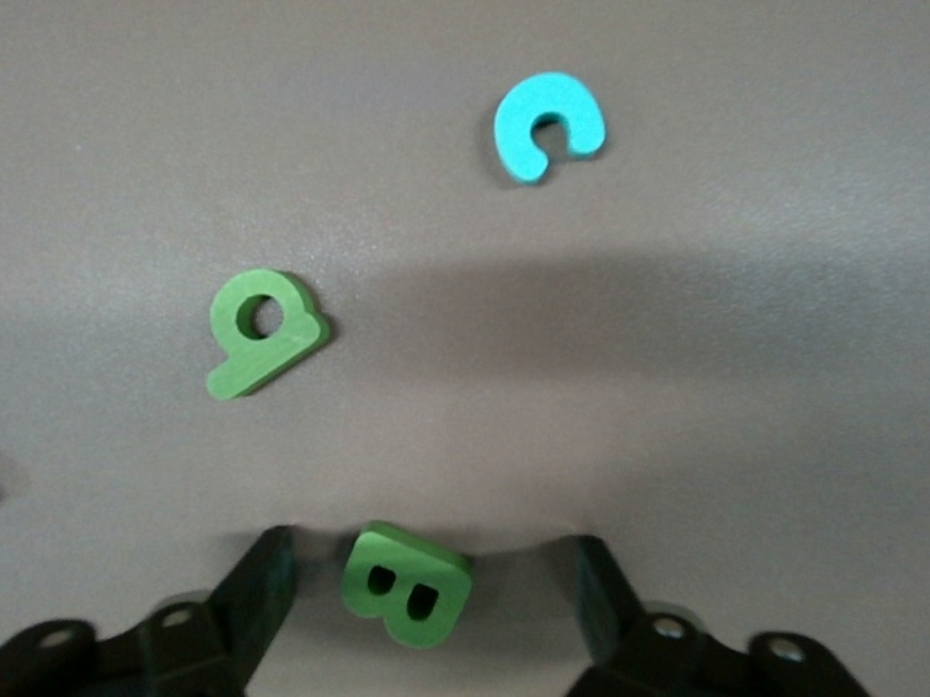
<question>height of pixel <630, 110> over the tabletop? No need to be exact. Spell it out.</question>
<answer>zero centimetres</answer>
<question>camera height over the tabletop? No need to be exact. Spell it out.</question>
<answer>fourteen centimetres</answer>
